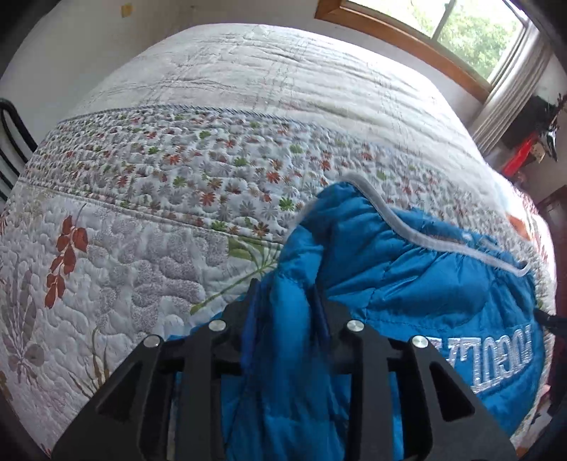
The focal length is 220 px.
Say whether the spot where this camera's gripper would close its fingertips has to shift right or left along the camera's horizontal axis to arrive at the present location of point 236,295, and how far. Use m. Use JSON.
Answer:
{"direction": "left", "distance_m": 0.033}

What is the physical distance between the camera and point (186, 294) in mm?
141

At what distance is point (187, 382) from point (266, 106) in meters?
0.282

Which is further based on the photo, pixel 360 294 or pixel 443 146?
pixel 443 146

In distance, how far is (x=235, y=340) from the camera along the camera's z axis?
0.241 feet

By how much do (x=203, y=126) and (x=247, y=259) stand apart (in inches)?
6.32

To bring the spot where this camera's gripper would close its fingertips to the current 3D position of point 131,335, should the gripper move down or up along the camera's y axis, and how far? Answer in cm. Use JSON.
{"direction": "down", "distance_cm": 4.0}

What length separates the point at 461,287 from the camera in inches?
4.61

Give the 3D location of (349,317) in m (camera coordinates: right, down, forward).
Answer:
(0.028, 0.036, 0.086)

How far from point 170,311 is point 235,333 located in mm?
87

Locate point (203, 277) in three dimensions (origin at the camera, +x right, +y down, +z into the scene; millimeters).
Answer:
(-58, 31, 148)

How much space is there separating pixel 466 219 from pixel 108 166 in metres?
0.440

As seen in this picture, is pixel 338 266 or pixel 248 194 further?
pixel 248 194

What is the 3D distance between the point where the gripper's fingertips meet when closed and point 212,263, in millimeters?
58

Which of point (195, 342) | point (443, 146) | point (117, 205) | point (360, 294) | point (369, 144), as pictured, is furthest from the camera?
point (443, 146)

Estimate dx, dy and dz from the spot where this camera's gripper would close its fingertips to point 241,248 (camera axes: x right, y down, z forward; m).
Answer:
(-0.032, -0.024, 0.031)

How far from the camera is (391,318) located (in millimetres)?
118

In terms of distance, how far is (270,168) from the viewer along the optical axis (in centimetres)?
19.4

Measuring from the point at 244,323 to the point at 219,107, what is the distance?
0.251m

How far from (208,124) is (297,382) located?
24.8cm

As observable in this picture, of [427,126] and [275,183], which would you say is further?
[427,126]

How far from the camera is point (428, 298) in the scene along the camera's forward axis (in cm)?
11.8

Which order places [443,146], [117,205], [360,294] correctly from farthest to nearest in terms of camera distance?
[443,146] > [117,205] > [360,294]

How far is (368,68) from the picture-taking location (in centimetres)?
39.3

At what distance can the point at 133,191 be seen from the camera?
16.6cm

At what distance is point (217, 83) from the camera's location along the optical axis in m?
0.260

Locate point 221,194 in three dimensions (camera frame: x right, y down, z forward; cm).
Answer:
(-5.3, -3.3, 17.7)
